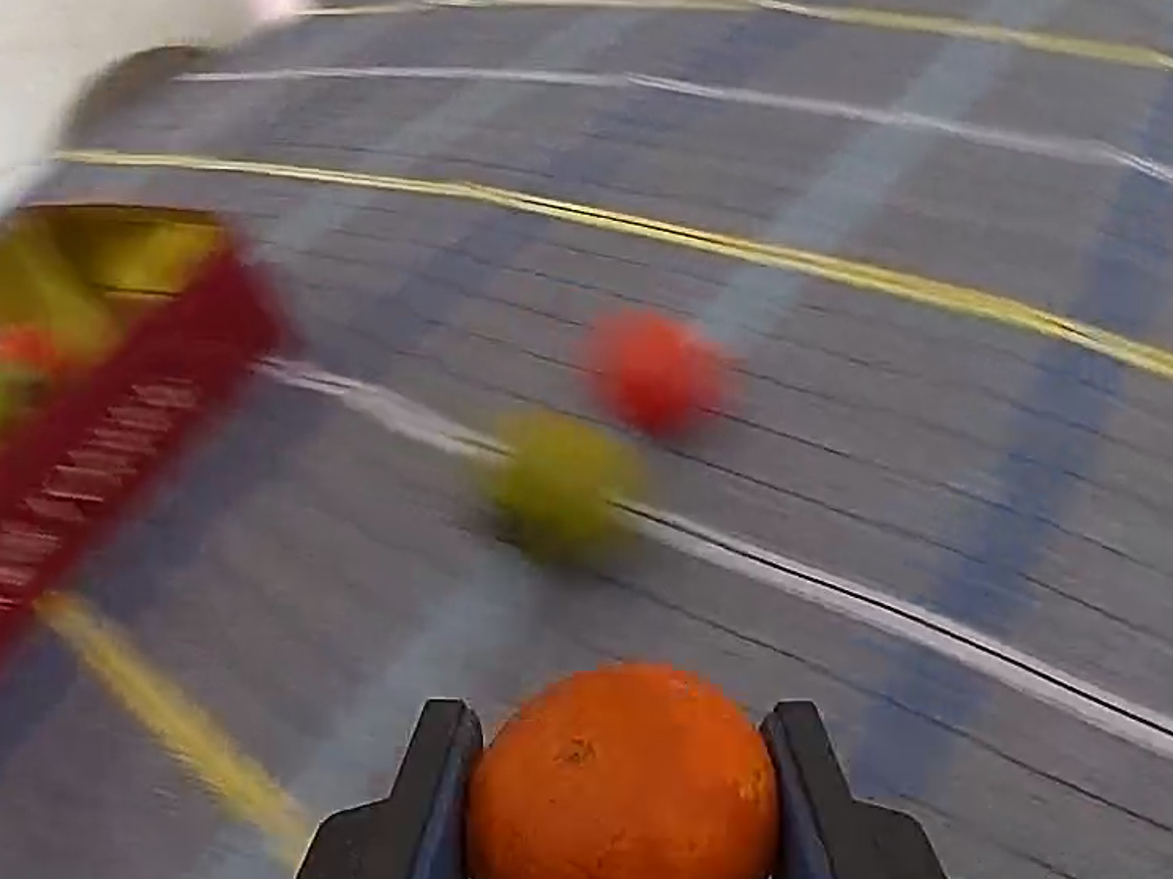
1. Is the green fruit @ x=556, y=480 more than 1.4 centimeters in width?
yes
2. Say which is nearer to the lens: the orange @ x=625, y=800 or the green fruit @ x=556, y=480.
orange
